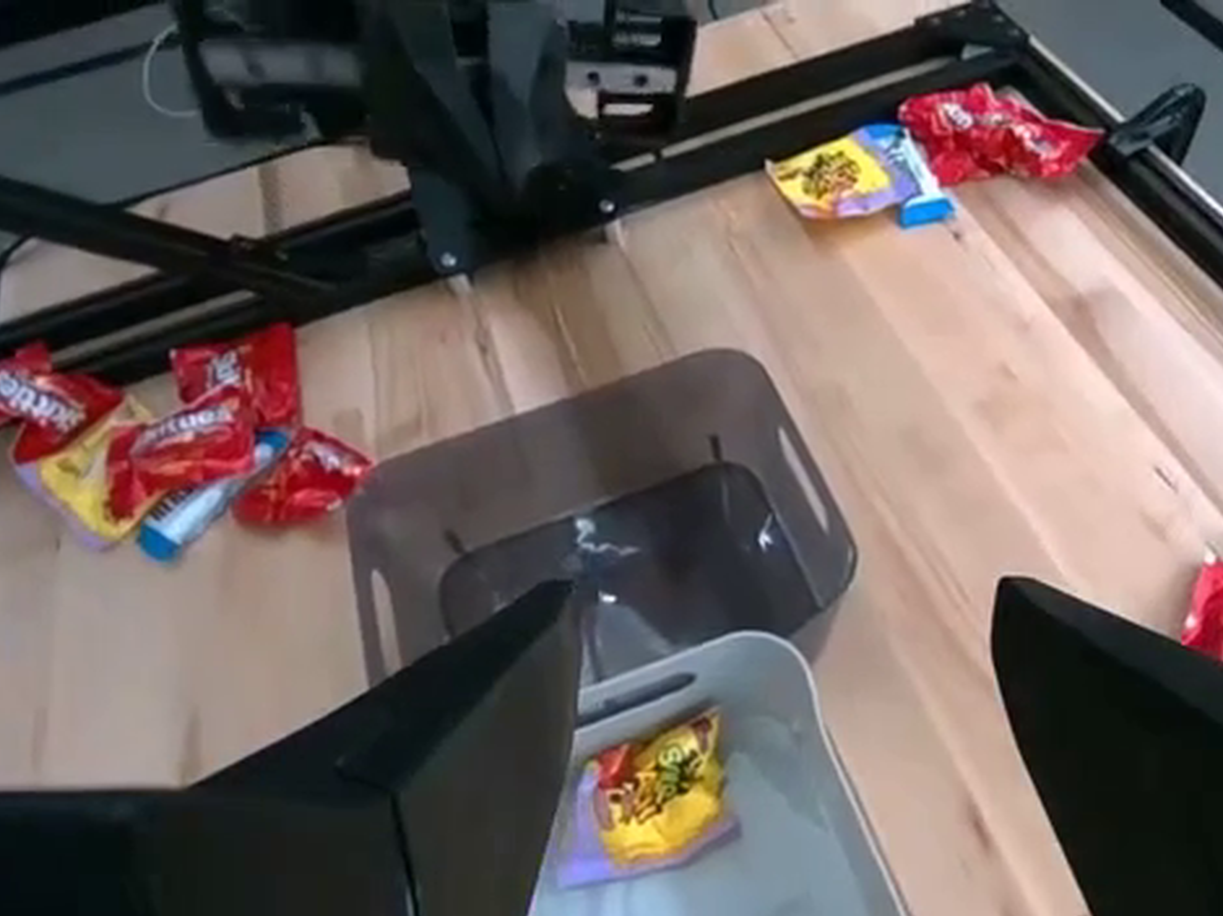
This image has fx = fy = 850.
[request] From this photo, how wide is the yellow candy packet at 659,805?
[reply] Edge to edge, the yellow candy packet at 659,805 spans 54 mm.
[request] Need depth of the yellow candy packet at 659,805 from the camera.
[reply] The estimated depth of the yellow candy packet at 659,805 from the camera is 338 mm.
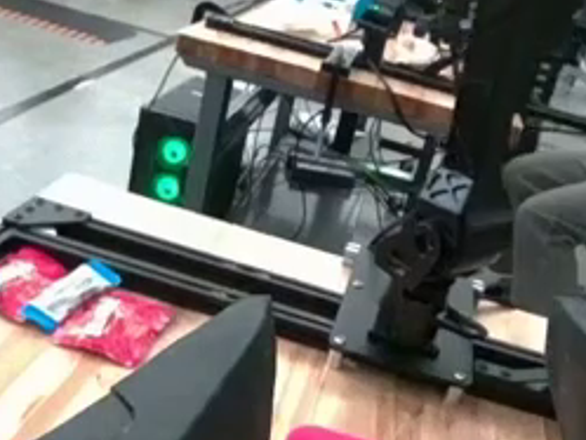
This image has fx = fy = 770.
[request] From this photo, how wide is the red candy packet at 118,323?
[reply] Edge to edge, the red candy packet at 118,323 spans 72 mm.
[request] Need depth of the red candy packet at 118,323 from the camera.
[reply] The estimated depth of the red candy packet at 118,323 from the camera is 625 mm.
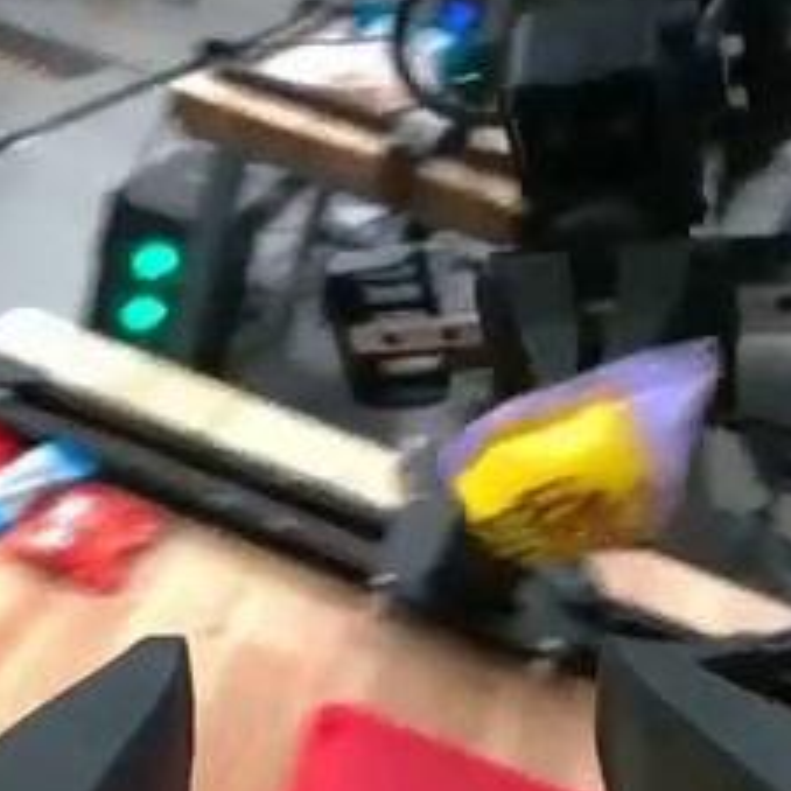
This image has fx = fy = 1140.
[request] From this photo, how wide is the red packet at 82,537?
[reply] Edge to edge, the red packet at 82,537 spans 67 mm.
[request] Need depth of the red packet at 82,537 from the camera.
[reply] The estimated depth of the red packet at 82,537 from the camera is 671 mm.
